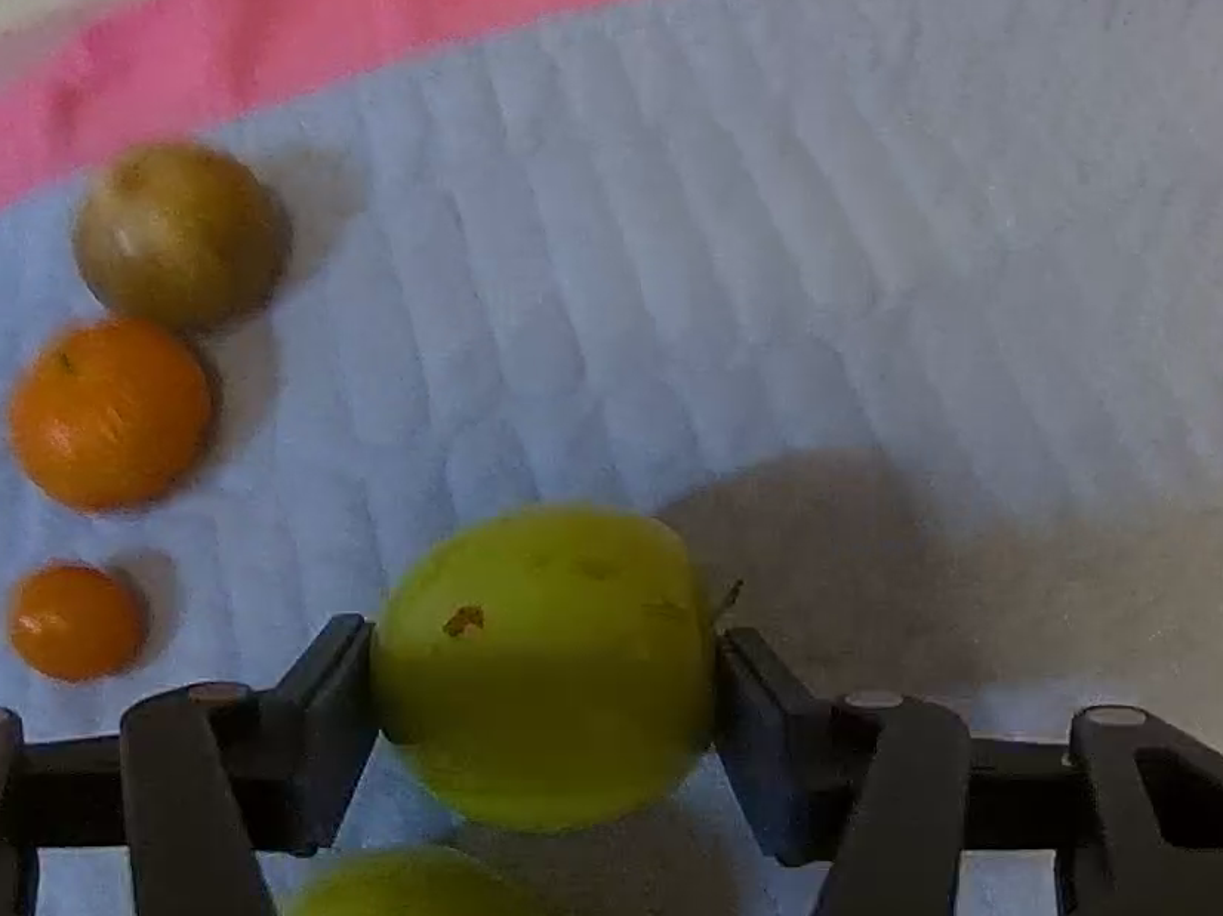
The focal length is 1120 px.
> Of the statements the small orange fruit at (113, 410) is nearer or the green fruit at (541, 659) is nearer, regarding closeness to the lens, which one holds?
the green fruit is nearer
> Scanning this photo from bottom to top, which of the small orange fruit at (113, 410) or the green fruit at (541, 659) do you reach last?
the small orange fruit
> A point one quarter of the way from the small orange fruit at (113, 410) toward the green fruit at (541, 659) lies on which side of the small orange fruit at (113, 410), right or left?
right
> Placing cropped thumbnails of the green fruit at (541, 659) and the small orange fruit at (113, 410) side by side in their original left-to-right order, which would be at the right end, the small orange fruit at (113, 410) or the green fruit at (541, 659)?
the green fruit
